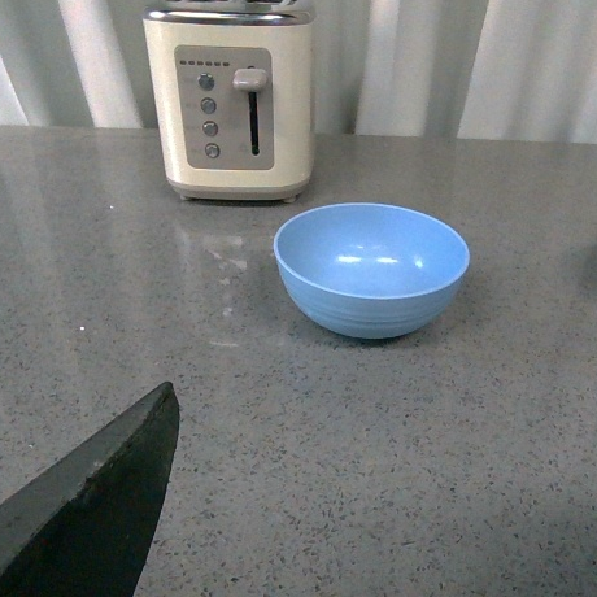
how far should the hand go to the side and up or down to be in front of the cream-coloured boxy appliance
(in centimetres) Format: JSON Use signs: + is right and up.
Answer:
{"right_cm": -10.5, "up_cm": 2.4}
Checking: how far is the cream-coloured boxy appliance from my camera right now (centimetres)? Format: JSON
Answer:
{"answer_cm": 45.1}
